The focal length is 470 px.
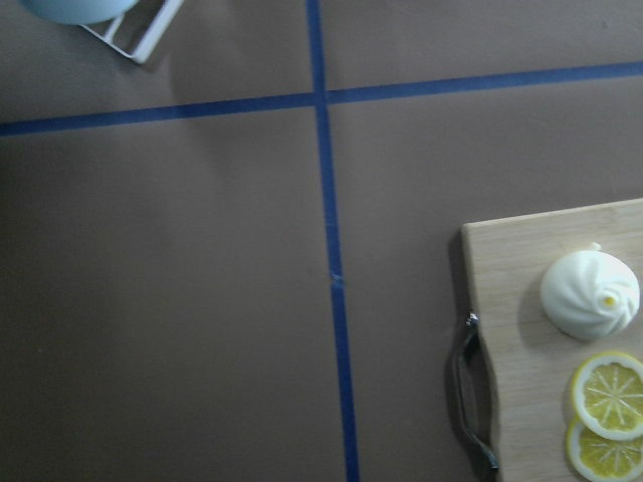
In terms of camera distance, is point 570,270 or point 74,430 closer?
point 570,270

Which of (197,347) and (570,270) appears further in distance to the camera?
(197,347)

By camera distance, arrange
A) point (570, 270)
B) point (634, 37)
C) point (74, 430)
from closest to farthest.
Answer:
1. point (570, 270)
2. point (634, 37)
3. point (74, 430)

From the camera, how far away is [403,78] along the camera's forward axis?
341mm

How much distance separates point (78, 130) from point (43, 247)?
0.10 metres

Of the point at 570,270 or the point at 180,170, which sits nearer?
the point at 570,270

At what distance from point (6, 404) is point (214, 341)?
0.18 metres

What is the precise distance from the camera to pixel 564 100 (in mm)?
335

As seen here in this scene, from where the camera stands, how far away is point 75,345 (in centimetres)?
36.4

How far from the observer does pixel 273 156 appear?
350mm

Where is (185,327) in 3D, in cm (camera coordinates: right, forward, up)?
(-10.5, 35.8, -6.5)

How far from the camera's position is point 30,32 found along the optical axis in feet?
1.17

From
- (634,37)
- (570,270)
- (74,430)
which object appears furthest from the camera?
(74,430)

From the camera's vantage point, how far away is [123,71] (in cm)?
35.4

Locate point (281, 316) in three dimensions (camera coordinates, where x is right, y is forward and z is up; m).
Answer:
(-0.030, 0.354, -0.055)

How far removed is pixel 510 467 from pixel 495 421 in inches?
1.33

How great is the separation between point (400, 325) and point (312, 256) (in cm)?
8.3

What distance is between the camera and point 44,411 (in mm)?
367

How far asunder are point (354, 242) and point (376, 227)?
0.02 meters

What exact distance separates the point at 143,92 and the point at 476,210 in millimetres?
264

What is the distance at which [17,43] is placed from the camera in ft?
1.17

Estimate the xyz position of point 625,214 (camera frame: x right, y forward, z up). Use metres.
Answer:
(0.212, 0.326, 0.021)

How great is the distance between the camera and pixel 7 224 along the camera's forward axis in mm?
363
